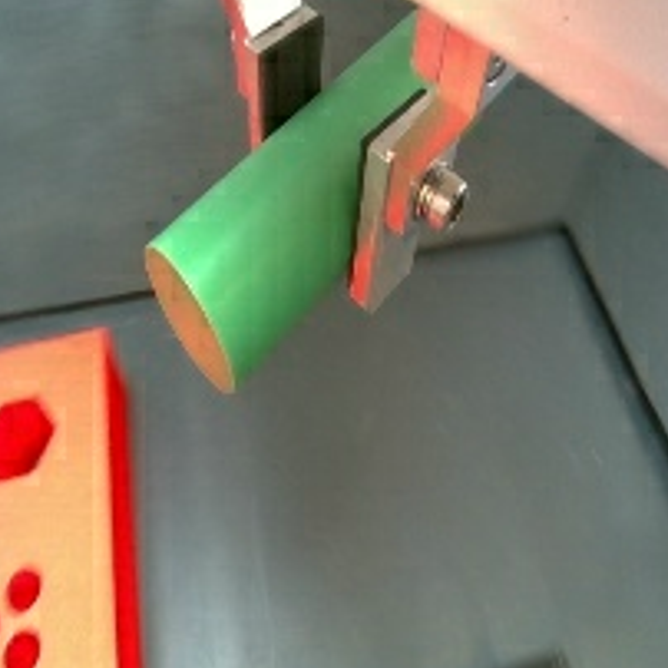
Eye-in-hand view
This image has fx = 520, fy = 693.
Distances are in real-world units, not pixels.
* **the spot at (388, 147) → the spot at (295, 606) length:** 21.2 cm.
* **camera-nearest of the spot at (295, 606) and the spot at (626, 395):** The spot at (295, 606).
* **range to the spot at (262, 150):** 12.6 cm.
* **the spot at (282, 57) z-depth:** 13.0 cm.
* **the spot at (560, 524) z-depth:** 30.3 cm.
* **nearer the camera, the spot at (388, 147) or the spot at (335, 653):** The spot at (388, 147).
